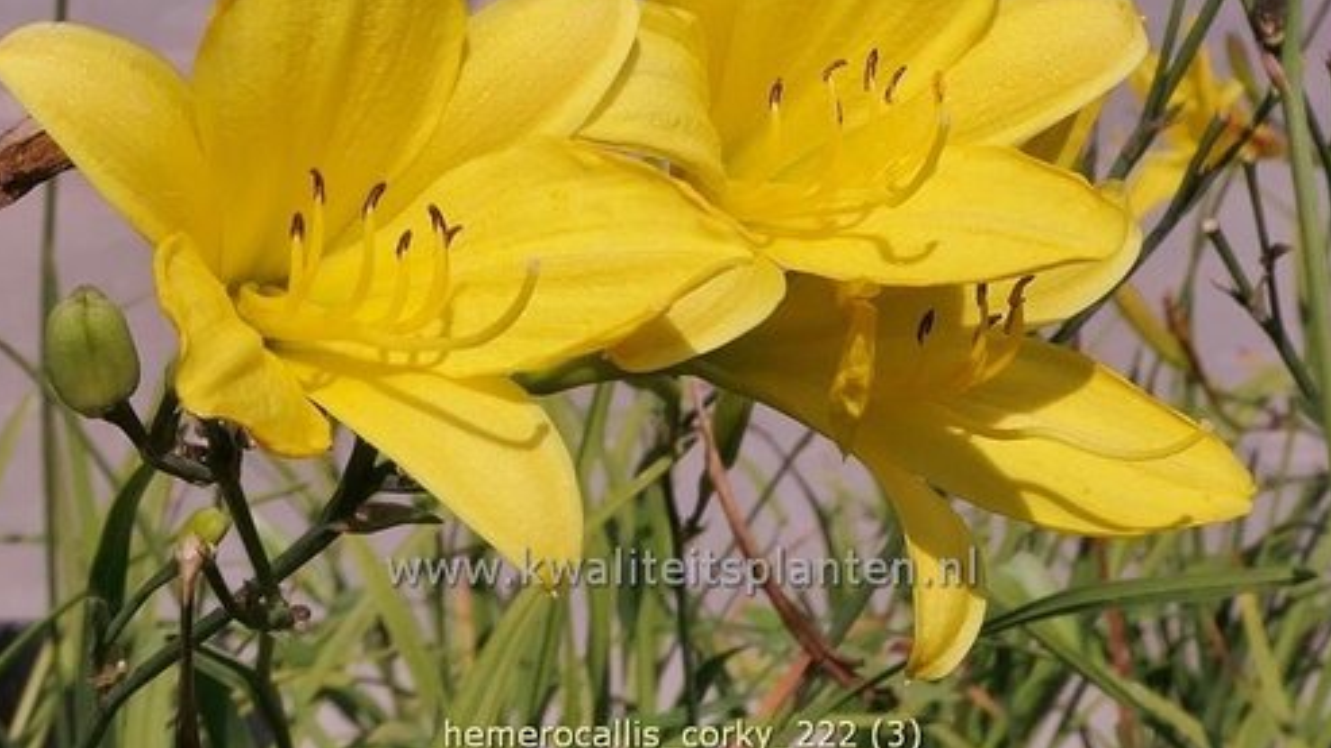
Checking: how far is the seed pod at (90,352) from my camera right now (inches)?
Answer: 12.7
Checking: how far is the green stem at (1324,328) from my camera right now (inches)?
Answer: 14.2
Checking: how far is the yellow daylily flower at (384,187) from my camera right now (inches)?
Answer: 13.6
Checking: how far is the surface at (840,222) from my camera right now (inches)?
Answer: 13.5
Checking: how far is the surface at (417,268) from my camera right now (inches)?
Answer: 13.4
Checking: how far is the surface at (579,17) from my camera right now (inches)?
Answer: 13.1
